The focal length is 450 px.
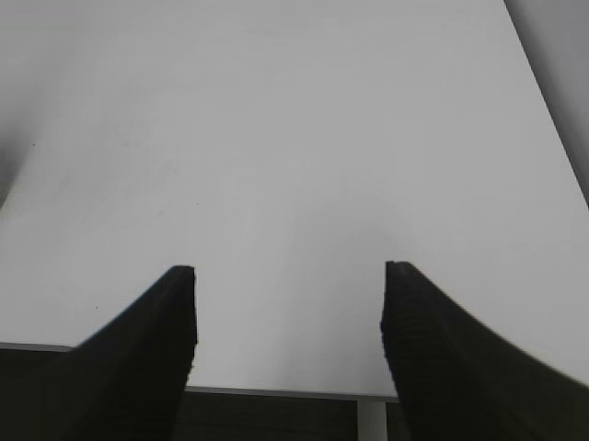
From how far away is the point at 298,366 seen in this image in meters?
0.34

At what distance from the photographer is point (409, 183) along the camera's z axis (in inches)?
17.22

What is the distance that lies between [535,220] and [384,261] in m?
0.15

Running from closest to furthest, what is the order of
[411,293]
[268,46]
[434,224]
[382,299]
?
1. [411,293]
2. [382,299]
3. [434,224]
4. [268,46]

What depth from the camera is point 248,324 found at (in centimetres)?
36.0

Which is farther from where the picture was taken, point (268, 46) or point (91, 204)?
point (268, 46)

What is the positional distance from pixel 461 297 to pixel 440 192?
0.346ft

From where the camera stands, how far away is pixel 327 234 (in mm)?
406

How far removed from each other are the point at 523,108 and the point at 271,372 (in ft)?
1.25

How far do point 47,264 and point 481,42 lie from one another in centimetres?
53.3

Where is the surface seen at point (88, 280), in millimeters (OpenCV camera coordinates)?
(-174, 65, 381)

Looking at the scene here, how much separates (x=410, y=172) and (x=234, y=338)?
0.756 ft

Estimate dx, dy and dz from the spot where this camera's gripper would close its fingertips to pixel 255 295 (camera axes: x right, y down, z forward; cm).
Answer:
(-3.3, 5.0, 25.2)

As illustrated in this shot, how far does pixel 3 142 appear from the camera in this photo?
1.534 feet

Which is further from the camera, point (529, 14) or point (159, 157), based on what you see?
point (529, 14)

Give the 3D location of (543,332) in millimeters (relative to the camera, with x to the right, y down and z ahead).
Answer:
(193, 100, 356)

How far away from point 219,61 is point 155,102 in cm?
9.5

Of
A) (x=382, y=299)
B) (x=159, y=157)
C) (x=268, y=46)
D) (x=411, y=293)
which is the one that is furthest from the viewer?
(x=268, y=46)

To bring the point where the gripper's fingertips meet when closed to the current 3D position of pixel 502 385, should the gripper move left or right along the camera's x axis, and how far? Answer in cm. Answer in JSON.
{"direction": "right", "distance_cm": 3.1}

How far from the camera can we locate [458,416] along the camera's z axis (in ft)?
0.24

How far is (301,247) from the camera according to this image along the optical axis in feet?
1.31

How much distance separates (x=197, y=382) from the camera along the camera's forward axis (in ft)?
1.10

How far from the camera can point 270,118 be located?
488 millimetres

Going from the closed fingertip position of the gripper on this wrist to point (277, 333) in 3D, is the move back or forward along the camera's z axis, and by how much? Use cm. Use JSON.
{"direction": "forward", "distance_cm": 23.5}

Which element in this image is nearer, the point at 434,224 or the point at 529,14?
the point at 434,224

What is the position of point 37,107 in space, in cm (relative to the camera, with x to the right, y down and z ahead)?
(-28.3, -10.6, 49.7)

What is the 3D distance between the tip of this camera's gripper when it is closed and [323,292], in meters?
0.26
